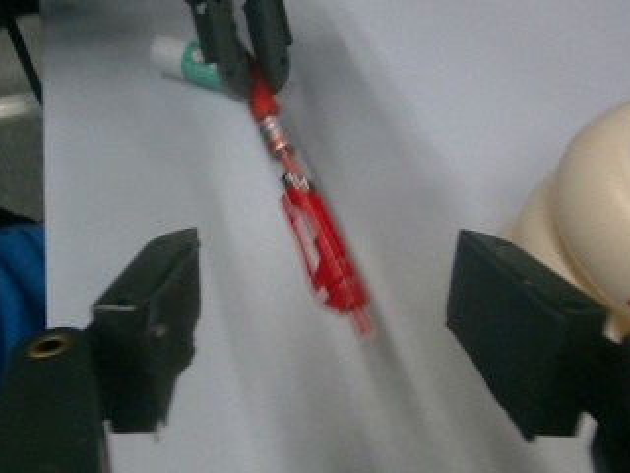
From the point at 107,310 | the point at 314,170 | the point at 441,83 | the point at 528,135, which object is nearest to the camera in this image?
the point at 107,310

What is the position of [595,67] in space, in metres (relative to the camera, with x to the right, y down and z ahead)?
(0.200, -0.120, 0.320)

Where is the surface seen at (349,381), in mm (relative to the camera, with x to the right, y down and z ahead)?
(16, 67, 200)

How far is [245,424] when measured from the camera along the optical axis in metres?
0.19

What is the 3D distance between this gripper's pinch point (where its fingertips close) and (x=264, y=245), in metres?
0.12

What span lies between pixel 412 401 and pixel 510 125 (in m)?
0.19

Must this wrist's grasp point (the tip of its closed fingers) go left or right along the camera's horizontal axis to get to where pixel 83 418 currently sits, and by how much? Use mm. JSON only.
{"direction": "left", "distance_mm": 29}

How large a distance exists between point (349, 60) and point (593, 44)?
0.600ft

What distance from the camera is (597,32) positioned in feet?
1.12

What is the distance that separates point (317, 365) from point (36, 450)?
16.4cm

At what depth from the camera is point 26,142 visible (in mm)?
1069

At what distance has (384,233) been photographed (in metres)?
0.24

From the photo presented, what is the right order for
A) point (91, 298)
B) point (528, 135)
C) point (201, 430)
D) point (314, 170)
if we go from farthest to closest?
1. point (528, 135)
2. point (314, 170)
3. point (91, 298)
4. point (201, 430)

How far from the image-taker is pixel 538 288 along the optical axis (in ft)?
0.25

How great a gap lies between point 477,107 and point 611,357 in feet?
0.84

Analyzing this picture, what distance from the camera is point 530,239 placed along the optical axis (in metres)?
0.18

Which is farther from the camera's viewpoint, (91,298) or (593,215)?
(91,298)

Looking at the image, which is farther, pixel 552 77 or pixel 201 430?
pixel 552 77

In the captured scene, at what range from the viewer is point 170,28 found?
330mm

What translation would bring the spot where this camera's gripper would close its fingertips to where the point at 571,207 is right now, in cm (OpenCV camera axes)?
(8.6, -1.6, 3.8)

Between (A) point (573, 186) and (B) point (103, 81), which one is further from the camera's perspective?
(B) point (103, 81)

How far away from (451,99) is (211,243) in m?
0.19

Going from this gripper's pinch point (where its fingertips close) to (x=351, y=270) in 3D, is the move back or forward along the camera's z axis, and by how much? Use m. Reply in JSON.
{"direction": "forward", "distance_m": 0.022}

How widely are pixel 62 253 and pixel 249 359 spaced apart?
0.12m

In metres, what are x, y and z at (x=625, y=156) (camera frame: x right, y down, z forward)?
(0.099, -0.025, 0.144)

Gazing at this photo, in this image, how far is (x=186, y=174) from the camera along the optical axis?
0.26m

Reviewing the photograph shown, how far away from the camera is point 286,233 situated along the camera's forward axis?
0.783ft
